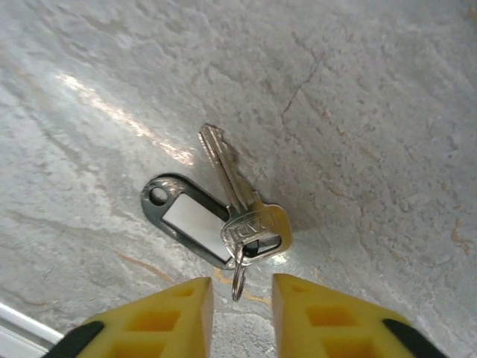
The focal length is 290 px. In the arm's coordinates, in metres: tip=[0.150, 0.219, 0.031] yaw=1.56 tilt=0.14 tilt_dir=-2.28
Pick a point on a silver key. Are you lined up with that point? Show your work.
Silver key: at (257, 221)
Spot straight below the gripper: (246, 260)
Gap right in the picture ≈ 0.004 m
Gap up in the picture ≈ 0.016 m
Picture right, in the arm's axes = (cos(yaw), sin(yaw)) = (cos(1.56), sin(1.56)) = (0.011, 1.000)
Picture up, in the arm's axes = (-sin(yaw), cos(yaw)) = (-1.000, 0.011)
Move = gap right · picture right + gap up · picture up = 0.004 · (0.011, 1.000) + 0.016 · (-1.000, 0.011) = (-0.016, 0.004) m
Target = tip + move = (0.150, 0.219) + (-0.016, 0.004) = (0.134, 0.223) m
Distance to move = √((-0.016)² + 0.004²) = 0.016 m
Lined up (within 0.02 m)? 0.016 < 0.02, so yes
